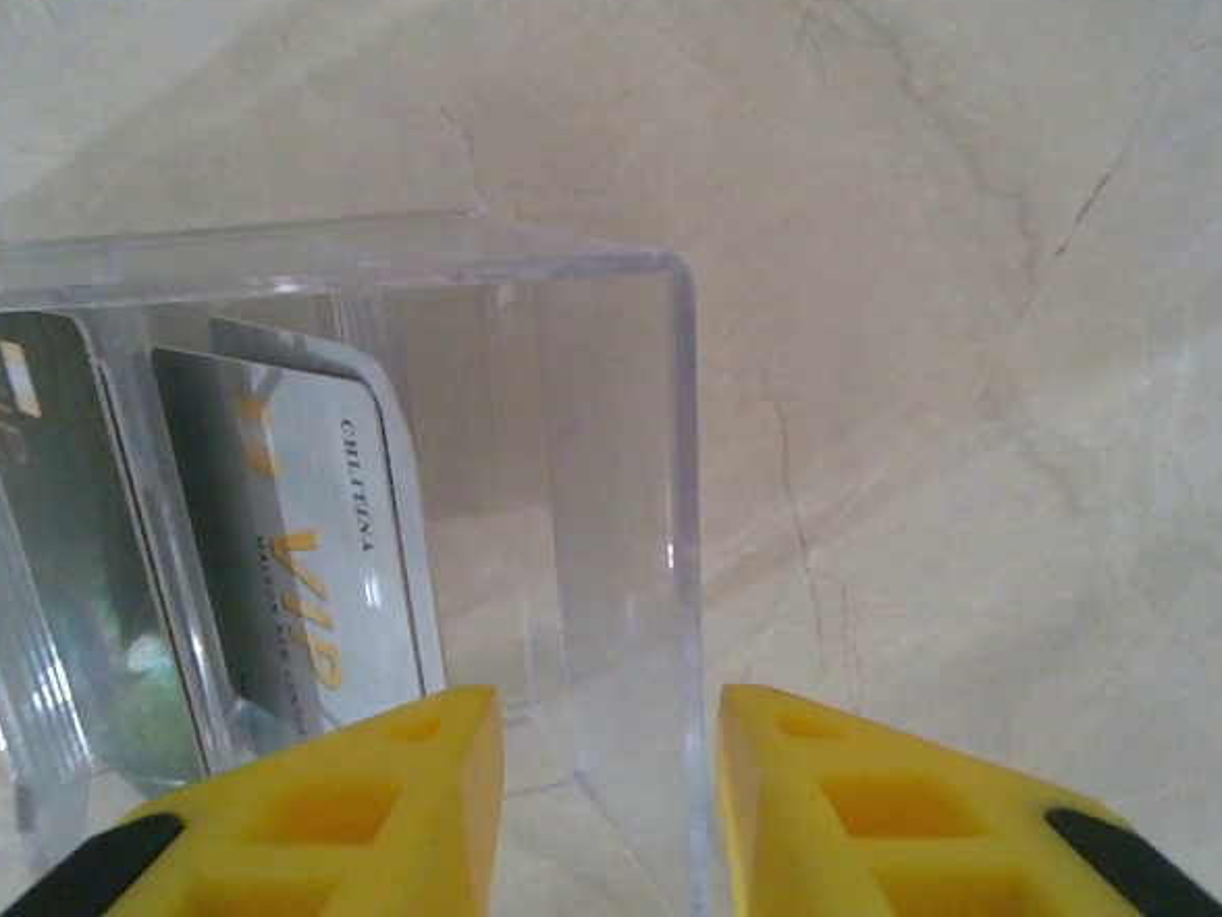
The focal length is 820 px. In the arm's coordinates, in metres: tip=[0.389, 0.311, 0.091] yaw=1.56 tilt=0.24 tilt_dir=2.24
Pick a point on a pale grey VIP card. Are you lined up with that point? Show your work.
Pale grey VIP card: pixel (258, 344)
Going straight down, the gripper lands at: (537, 490)
Offset right in the image ≈ -0.039 m
Offset up in the image ≈ 0.040 m
Image right, in the arm's axes = (cos(yaw), sin(yaw)) = (cos(1.56), sin(1.56)) = (0.011, 1.000)
Image up, in the arm's axes = (-sin(yaw), cos(yaw)) = (-1.000, 0.011)
Move = offset right · image right + offset up · image up = -0.039 · (0.011, 1.000) + 0.040 · (-1.000, 0.011) = (-0.040, -0.039) m
Target = tip + move = (0.389, 0.311) + (-0.040, -0.039) = (0.349, 0.272) m
Distance to move = √((-0.040)² + (-0.039)²) = 0.056 m
Lined up (within 0.02 m)? 0.056 ≥ 0.02, so no
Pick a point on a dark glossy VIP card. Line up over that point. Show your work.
Dark glossy VIP card: pixel (40, 396)
Going straight down, the gripper lands at: (537, 490)
Offset right in the image ≈ -0.074 m
Offset up in the image ≈ 0.031 m
Image right, in the arm's axes = (cos(yaw), sin(yaw)) = (cos(1.56), sin(1.56)) = (0.011, 1.000)
Image up, in the arm's axes = (-sin(yaw), cos(yaw)) = (-1.000, 0.011)
Move = offset right · image right + offset up · image up = -0.074 · (0.011, 1.000) + 0.031 · (-1.000, 0.011) = (-0.032, -0.074) m
Target = tip + move = (0.389, 0.311) + (-0.032, -0.074) = (0.357, 0.237) m
Distance to move = √((-0.032)² + (-0.074)²) = 0.081 m
Lined up before the move (within 0.02 m)? 0.081 ≥ 0.02, so no
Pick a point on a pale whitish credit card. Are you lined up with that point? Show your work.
Pale whitish credit card: pixel (281, 448)
Going straight down, the gripper lands at: (537, 490)
Offset right in the image ≈ -0.037 m
Offset up in the image ≈ 0.027 m
Image right, in the arm's axes = (cos(yaw), sin(yaw)) = (cos(1.56), sin(1.56)) = (0.011, 1.000)
Image up, in the arm's axes = (-sin(yaw), cos(yaw)) = (-1.000, 0.011)
Move = offset right · image right + offset up · image up = -0.037 · (0.011, 1.000) + 0.027 · (-1.000, 0.011) = (-0.027, -0.037) m
Target = tip + move = (0.389, 0.311) + (-0.027, -0.037) = (0.362, 0.274) m
Distance to move = √((-0.027)² + (-0.037)²) = 0.046 m
Lined up (within 0.02 m)? 0.046 ≥ 0.02, so no
